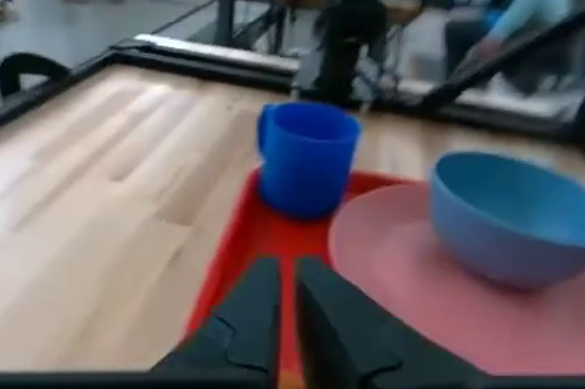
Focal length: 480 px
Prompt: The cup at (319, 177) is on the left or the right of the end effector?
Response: right

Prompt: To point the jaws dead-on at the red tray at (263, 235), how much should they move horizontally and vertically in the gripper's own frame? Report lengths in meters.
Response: right 0.003 meters; down 0.127 meters

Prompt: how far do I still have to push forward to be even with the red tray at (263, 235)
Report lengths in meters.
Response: about 0.305 meters

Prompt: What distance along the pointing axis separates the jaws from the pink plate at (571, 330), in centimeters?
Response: about 20.4 centimeters

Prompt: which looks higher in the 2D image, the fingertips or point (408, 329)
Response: the fingertips

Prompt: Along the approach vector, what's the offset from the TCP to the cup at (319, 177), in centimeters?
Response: about 32.0 centimeters

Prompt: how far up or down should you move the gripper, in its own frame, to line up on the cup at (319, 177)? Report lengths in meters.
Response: down 0.077 meters

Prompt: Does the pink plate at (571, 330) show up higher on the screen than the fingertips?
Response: no

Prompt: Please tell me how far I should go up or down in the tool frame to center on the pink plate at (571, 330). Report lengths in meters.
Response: down 0.160 meters

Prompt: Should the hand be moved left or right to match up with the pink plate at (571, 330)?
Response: right

